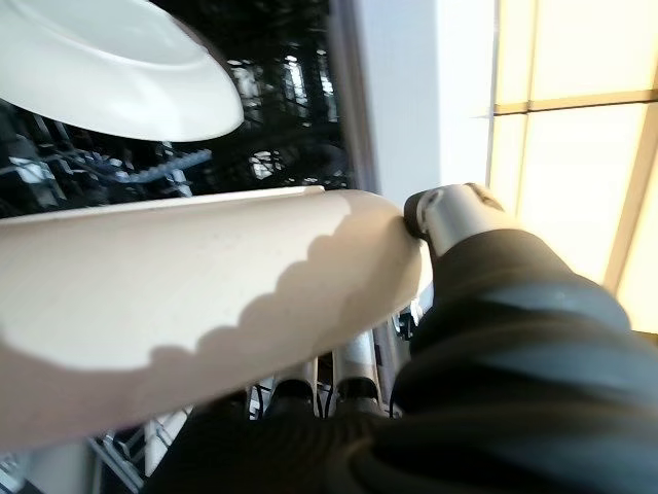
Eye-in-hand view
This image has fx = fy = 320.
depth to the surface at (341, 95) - 16.9 cm
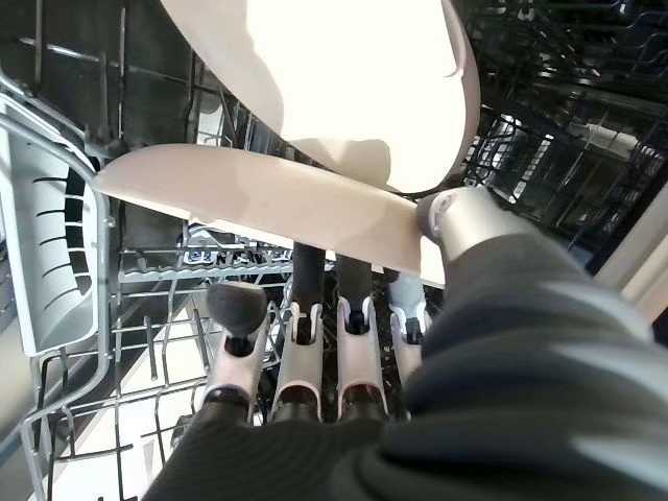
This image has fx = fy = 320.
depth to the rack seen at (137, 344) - 27.6 cm
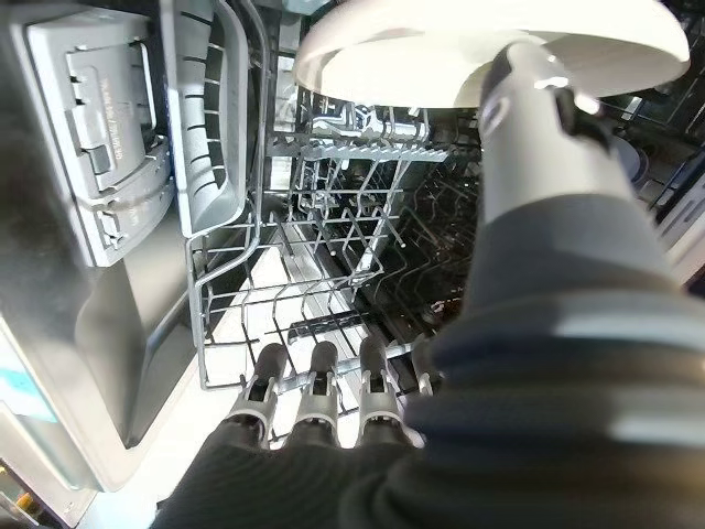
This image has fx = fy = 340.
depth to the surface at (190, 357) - 33.5 cm
